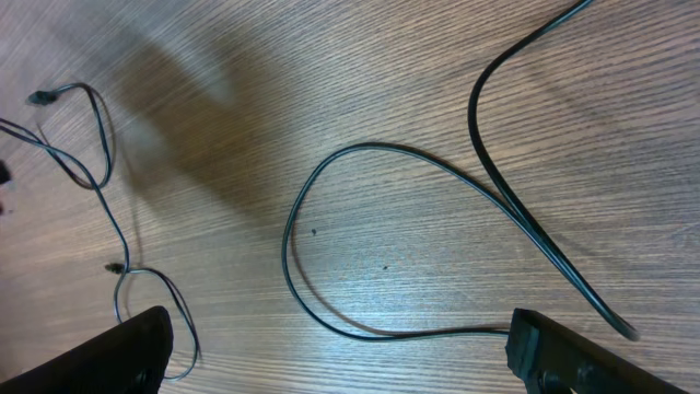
Input: Homework: given the wrist camera view, must the robot's hand move up or down to point directly at the small plug at 42,97?
Output: Up
Input: Measured only along the gripper's pointing direction, how far away from the fingertips is the small plug at 42,97 in centimetres? No need to be exact.
Output: 27 centimeters
Input: Would a move to the left bring the gripper in line with the small plug at 42,97?
Output: Yes
